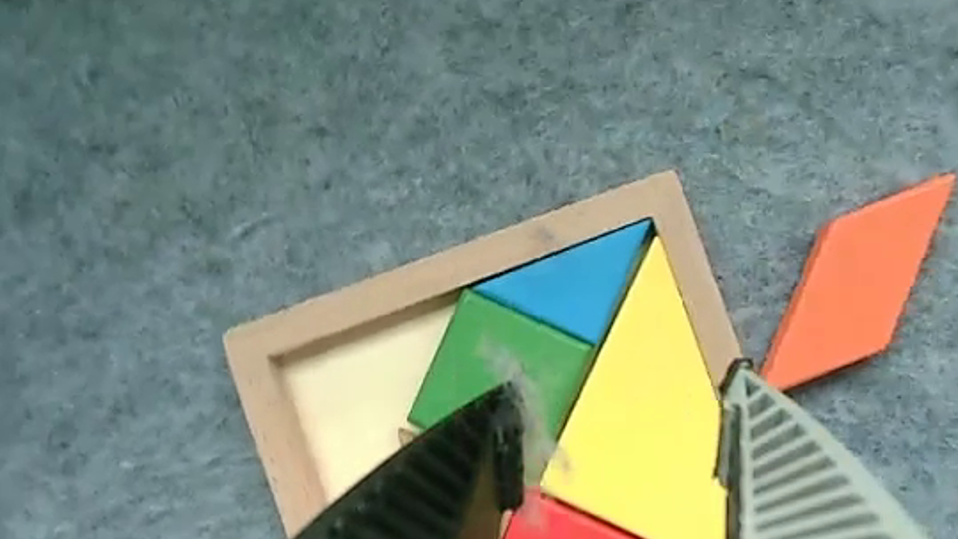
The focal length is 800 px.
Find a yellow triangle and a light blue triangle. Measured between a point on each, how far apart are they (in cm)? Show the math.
Yellow triangle: at (642, 429), depth ≈ 19.9 cm
Light blue triangle: at (571, 290), depth ≈ 20.1 cm
Offset in the image plane ≈ 3.9 cm
Depth offset = 20.1 - 19.9 = 0.2 cm
Straight-line distance = √(offset in the image plane² + depth offset²) = √(3.9² + 0.2²) = 3.9 cm
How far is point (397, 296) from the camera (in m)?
0.201
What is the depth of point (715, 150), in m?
0.214
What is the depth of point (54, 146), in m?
0.211
